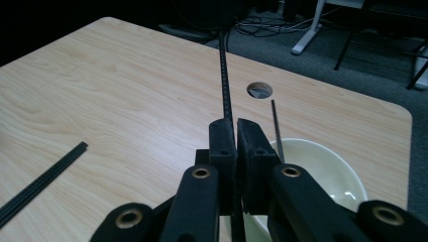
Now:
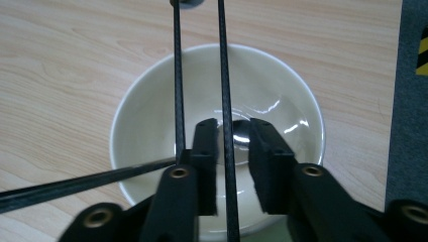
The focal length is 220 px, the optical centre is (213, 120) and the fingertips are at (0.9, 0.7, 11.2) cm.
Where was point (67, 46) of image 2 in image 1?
[175, 110]
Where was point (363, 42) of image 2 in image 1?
[385, 145]
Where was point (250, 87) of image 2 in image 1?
[315, 166]
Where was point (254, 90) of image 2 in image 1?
[318, 168]
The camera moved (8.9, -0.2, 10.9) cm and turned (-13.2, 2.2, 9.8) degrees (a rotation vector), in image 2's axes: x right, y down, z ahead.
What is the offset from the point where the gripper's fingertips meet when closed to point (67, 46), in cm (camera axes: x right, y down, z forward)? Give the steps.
Same point in image 1: (175, 110)
Lens distortion: small
Corrected for the turn = (175, 110) rotated by (13.2, -2.2, -9.8) degrees = (159, 66)
Disparity in x = 159 − 67 = 92 px
Pixels from centre = 159 − 213 = -54 px
Depth = (focal length × move right − pixels from centre × move ahead) ÷ disparity = (220 × 8.9 − (-54) × 10.9) ÷ 92 = (1958 − (-588.6)) ÷ 92 = 2546.6 ÷ 92 = 27.7 cm
Right of the camera ≈ -18.6 cm
Down from the camera ≈ -9.4 cm
From the fingertips = (right, down, depth) − fingertips = (-18.6, -9.4, 27.7) − (0.9, 0.7, 11.2) = (-19.5, -10.1, 16.5) cm
Between the fingers? no
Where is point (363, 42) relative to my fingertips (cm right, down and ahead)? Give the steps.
Same point in image 1: (385, 145)
Lens distortion: small
Corrected for the turn = (385, 145) rotated by (13.2, -2.2, -9.8) degrees = (372, 66)
Disparity in y = 66 − 42 = 24 px
Pixels from centre = 66 − 120 = -54 px
Depth = (focal length × move down − pixels from centre × move ahead) ÷ disparity = (220 × (-0.2) − (-54) × 10.9) ÷ 24 = (-44 − (-588.6)) ÷ 24 = 544.6 ÷ 24 = 22.7 cm
Right of the camera ≈ 15.7 cm
Down from the camera ≈ -8.1 cm
From the fingertips = (right, down, depth) − fingertips = (15.7, -8.1, 22.7) − (0.9, 0.7, 11.2) = (14.8, -8.8, 11.5) cm
Between the fingers? no
